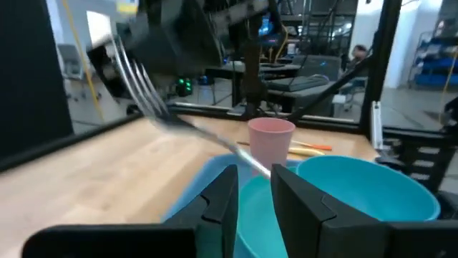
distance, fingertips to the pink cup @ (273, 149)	11.0 in
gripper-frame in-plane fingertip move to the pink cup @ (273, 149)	2.3 in right, 4.1 in down
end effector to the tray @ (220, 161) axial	12.6 in
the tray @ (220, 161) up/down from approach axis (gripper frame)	6.3 in down
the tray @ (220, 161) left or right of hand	Left
